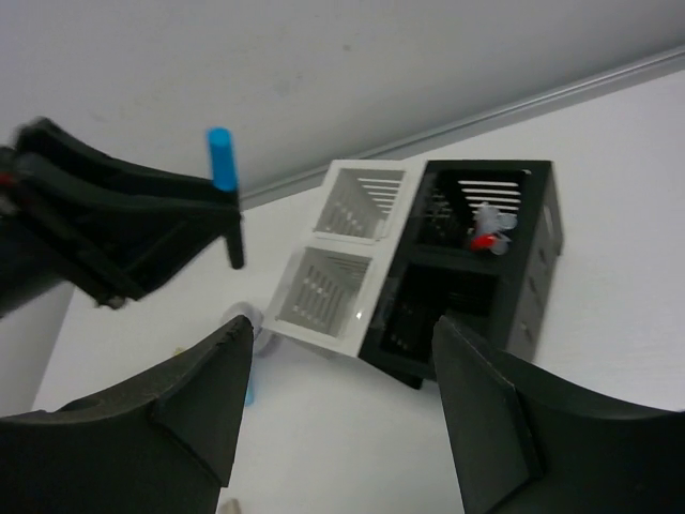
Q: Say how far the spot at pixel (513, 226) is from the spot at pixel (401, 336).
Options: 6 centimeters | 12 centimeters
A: 12 centimeters
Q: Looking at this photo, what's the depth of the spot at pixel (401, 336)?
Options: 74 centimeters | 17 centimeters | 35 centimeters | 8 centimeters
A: 35 centimeters
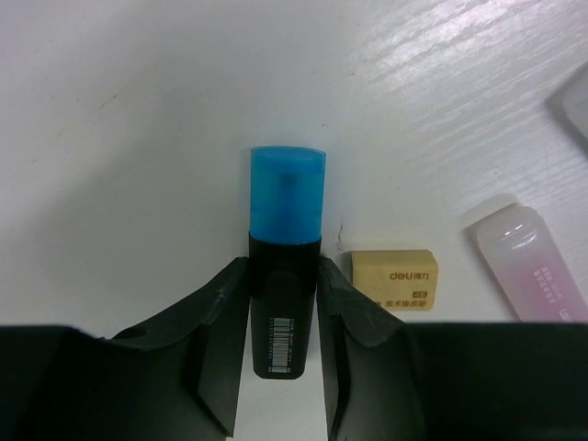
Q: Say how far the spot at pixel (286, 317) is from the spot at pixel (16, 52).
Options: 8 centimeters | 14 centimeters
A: 14 centimeters
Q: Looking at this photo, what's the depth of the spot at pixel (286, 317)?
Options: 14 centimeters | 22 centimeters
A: 14 centimeters
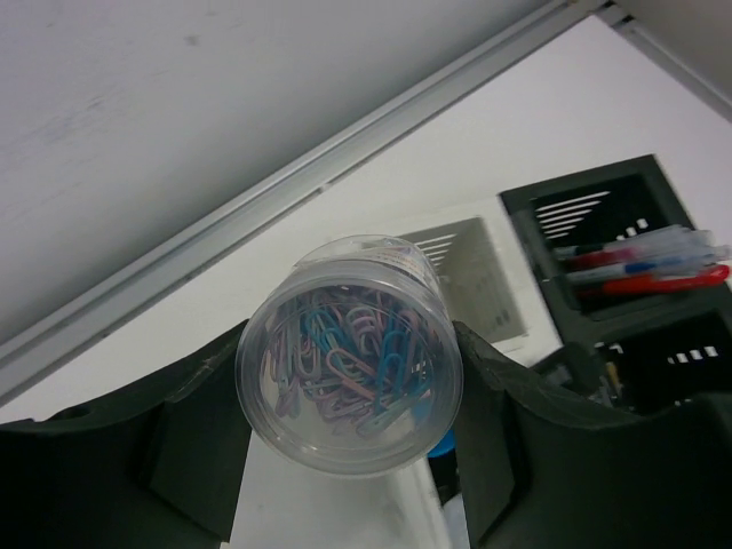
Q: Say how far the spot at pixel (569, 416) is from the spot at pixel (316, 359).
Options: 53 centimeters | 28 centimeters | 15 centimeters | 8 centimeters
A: 8 centimeters
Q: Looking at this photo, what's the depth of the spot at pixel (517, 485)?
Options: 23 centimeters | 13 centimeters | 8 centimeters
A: 8 centimeters
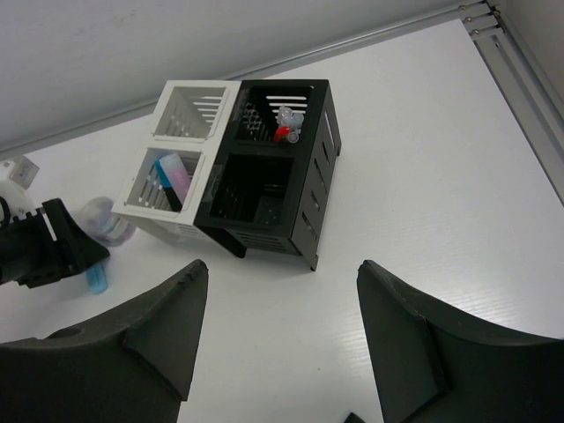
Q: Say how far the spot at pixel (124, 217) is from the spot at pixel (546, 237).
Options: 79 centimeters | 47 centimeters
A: 47 centimeters
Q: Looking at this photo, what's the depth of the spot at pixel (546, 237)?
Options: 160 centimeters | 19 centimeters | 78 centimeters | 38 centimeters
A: 38 centimeters
